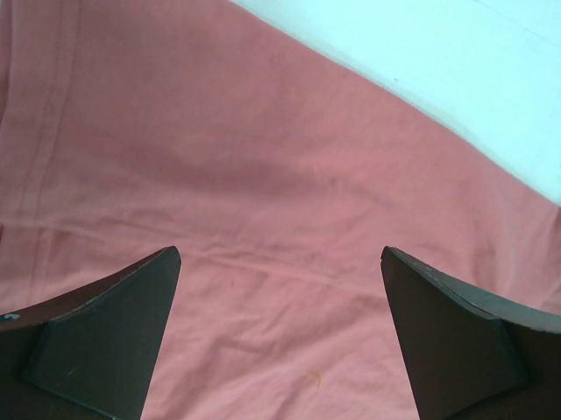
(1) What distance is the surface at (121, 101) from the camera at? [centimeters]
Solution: 15.6 centimeters
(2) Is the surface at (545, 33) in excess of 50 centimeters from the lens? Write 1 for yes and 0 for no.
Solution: 0
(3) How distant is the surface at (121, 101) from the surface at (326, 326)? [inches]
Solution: 8.1 inches
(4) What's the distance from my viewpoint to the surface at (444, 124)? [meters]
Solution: 0.226 meters
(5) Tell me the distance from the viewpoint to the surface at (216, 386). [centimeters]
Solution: 24.4 centimeters
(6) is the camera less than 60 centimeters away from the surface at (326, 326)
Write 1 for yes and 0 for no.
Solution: 1
